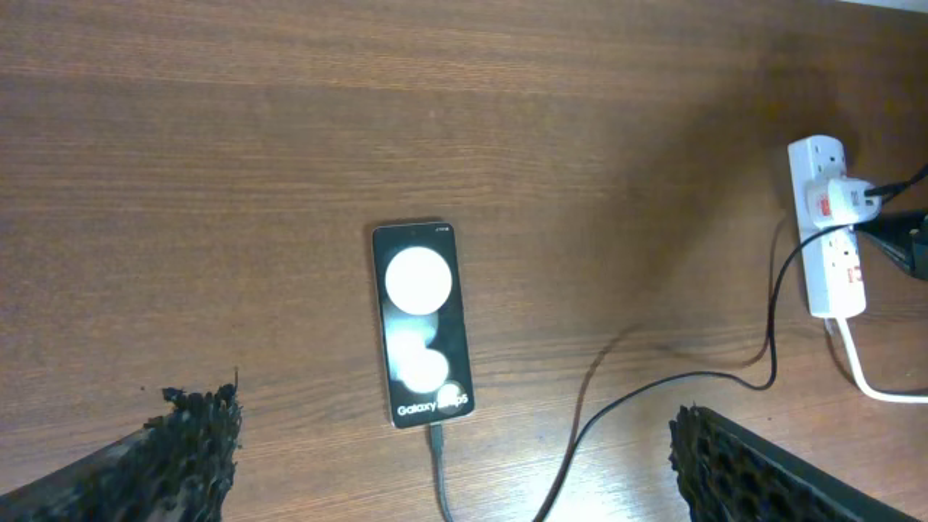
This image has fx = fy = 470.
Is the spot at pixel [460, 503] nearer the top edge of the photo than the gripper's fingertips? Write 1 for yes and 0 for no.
0
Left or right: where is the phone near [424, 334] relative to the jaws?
left
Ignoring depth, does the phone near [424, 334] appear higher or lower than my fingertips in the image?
higher
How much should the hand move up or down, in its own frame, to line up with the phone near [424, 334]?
down 156mm
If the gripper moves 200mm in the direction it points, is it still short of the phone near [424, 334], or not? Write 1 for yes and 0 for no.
1
